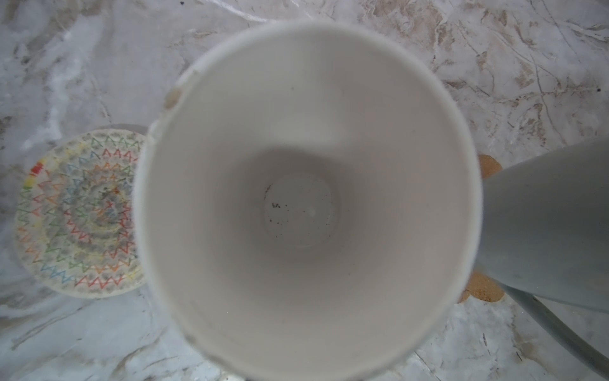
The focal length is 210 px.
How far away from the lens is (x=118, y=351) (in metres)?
0.142

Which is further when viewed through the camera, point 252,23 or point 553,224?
point 252,23

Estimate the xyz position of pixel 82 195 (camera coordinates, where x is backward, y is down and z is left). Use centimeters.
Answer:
(-14.5, -0.4, 14.8)

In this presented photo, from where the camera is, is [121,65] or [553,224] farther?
[121,65]

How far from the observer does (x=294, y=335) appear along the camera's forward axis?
0.196 feet

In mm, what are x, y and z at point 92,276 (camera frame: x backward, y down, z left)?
(-140, 46, 136)

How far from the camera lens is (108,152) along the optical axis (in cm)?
15.0

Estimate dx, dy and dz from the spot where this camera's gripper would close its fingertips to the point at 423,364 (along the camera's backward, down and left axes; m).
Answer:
(-0.077, 0.071, -0.100)

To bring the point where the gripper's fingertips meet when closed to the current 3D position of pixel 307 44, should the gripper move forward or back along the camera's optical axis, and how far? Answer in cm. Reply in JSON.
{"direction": "back", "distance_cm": 4.2}

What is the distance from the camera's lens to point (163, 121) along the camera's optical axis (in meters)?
0.047

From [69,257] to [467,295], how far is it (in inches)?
11.70

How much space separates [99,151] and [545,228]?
0.865 ft

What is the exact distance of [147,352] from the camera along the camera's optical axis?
144 mm

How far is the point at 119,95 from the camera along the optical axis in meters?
0.162

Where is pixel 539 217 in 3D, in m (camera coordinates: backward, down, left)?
(-0.103, 0.007, -0.115)

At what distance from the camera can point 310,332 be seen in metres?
0.062

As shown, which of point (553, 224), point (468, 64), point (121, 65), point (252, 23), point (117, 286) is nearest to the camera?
point (553, 224)

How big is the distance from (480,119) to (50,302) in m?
0.374

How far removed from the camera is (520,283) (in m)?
0.120

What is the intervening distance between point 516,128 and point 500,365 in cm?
20.6

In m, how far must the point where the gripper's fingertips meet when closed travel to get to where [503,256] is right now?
0.121

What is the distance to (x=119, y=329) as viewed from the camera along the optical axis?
144 millimetres

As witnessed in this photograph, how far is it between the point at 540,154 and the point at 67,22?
429mm

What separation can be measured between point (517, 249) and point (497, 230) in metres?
0.013

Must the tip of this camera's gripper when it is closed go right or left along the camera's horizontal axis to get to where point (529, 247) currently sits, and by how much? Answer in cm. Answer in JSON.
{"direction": "right", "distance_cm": 11.5}

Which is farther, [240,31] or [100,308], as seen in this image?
[240,31]

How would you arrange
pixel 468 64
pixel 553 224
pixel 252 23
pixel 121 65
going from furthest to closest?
pixel 468 64 → pixel 252 23 → pixel 121 65 → pixel 553 224
